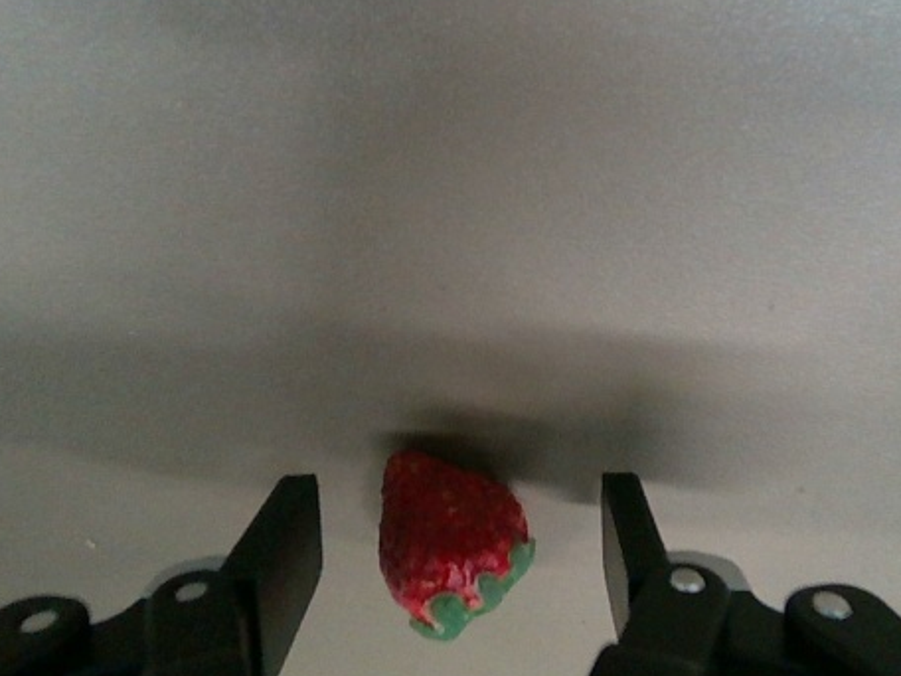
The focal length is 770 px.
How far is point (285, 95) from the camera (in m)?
0.14
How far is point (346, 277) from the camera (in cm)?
15.3
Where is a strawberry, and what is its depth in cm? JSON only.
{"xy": [455, 544], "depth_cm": 14.6}
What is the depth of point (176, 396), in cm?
16.9
